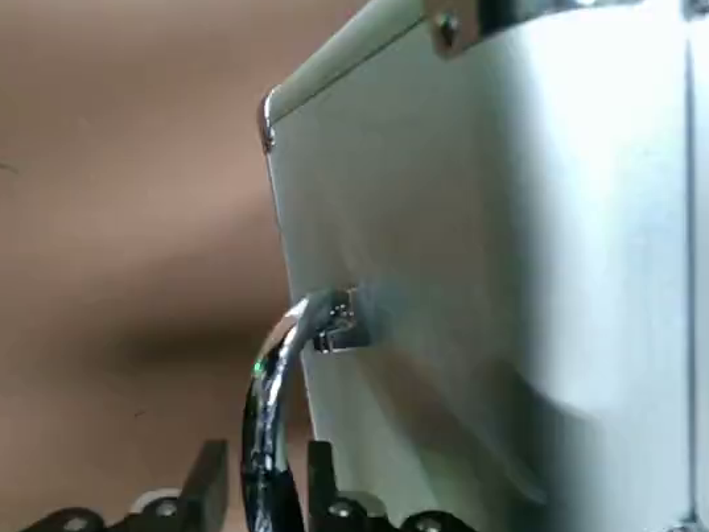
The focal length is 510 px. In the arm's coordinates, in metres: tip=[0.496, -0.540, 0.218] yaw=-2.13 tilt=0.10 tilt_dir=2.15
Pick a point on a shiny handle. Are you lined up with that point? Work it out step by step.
Shiny handle: pixel (262, 429)
Going straight down, the gripper lands at: (268, 469)
Offset right in the picture ≈ -0.001 m
Offset up in the picture ≈ 0.017 m
Picture right, in the arm's axes = (cos(yaw), sin(yaw)) = (cos(-2.13), sin(-2.13)) = (-0.531, -0.848)
Picture up, in the arm's axes = (-sin(yaw), cos(yaw)) = (0.848, -0.531)
Move = offset right · picture right + offset up · picture up = -0.001 · (-0.531, -0.848) + 0.017 · (0.848, -0.531) = (0.015, -0.008) m
Target = tip + move = (0.496, -0.540) + (0.015, -0.008) = (0.511, -0.548) m
Distance to move = √(0.015² + (-0.008)²) = 0.017 m
Lined up (within 0.02 m)? 0.017 < 0.02, so yes
